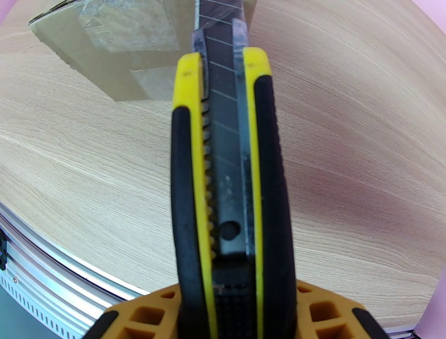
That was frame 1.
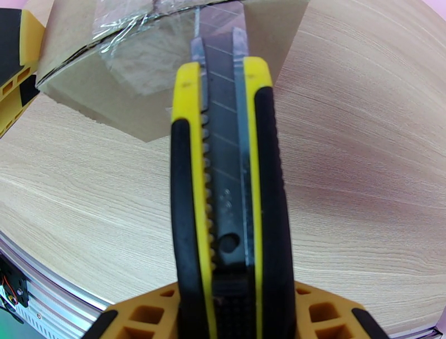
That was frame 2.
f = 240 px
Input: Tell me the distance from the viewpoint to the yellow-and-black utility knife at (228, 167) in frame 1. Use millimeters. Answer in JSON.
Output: {"estimate_mm": 64}
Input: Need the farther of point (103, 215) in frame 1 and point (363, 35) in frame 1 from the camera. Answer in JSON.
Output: {"estimate": "point (363, 35) in frame 1"}
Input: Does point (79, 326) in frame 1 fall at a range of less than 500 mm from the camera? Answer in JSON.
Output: {"estimate": true}
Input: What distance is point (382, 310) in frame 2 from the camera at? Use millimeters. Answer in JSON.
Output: {"estimate_mm": 226}
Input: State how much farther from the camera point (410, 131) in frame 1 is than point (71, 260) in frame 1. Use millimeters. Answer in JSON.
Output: {"estimate_mm": 42}
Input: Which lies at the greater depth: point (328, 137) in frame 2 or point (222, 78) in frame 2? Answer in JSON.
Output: {"estimate": "point (328, 137) in frame 2"}
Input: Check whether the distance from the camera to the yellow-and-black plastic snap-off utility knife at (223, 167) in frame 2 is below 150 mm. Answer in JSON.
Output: {"estimate": true}
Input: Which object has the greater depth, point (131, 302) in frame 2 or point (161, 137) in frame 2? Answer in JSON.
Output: {"estimate": "point (161, 137) in frame 2"}
